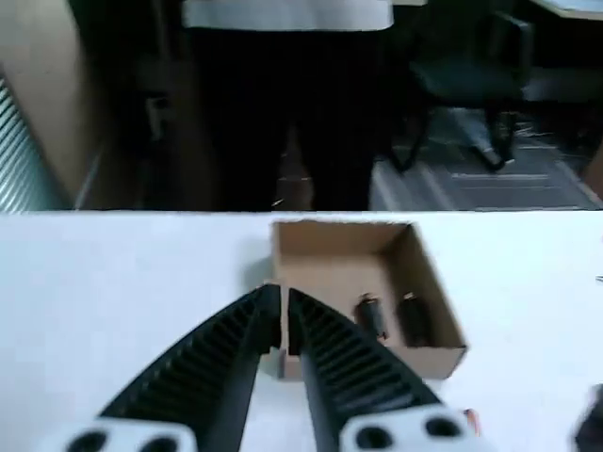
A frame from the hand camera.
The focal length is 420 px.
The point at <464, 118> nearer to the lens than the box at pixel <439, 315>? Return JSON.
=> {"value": false}
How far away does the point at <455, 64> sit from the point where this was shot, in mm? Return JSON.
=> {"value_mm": 1651}
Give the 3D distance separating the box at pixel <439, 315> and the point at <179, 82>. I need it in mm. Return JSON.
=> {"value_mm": 891}
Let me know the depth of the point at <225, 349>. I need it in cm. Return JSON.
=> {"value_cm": 10.1}
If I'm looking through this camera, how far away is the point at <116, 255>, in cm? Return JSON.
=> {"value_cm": 45.5}
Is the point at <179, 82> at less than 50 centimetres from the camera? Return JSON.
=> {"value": false}
